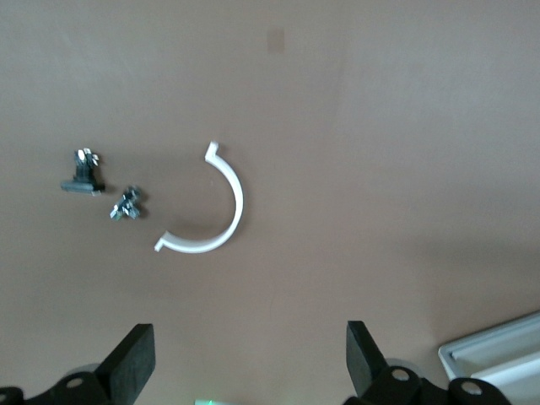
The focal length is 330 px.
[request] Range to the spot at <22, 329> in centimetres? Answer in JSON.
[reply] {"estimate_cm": 59.6}
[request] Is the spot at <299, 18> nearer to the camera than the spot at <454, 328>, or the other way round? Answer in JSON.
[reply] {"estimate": "spot at <299, 18>"}
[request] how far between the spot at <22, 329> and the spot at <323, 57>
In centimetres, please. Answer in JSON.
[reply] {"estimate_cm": 69.9}
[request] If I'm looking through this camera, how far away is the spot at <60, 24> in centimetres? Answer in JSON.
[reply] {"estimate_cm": 45.4}
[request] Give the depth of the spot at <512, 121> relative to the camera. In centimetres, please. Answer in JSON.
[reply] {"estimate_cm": 46.1}
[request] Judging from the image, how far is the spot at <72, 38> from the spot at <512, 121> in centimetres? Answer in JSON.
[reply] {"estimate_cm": 63.5}
